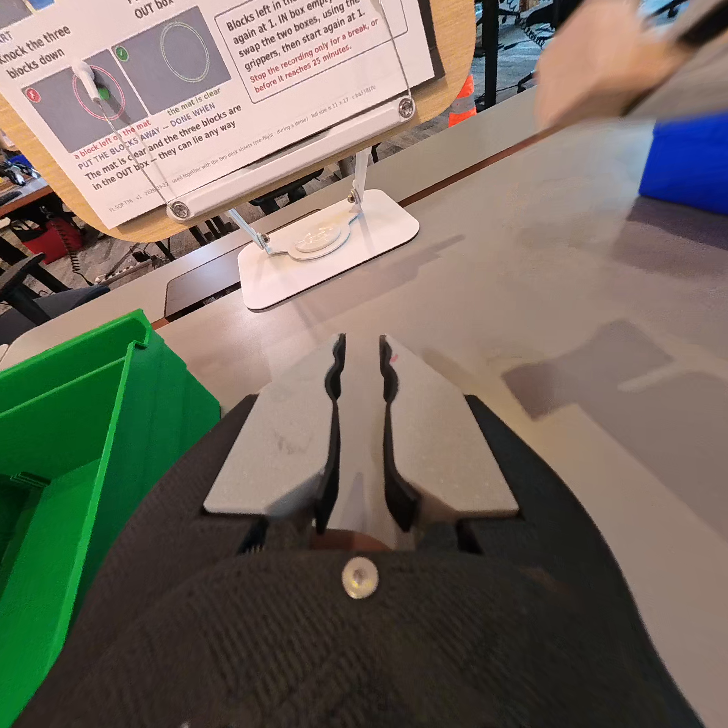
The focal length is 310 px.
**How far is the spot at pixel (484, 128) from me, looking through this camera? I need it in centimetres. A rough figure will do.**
48 centimetres.

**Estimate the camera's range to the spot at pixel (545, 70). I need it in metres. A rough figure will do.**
0.13 metres.

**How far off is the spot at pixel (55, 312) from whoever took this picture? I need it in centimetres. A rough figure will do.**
111 centimetres.

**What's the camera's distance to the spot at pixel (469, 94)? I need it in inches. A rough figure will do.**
58 inches.

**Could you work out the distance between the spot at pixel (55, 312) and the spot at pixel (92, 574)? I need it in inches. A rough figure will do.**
58 inches.

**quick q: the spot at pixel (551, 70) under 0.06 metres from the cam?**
No.

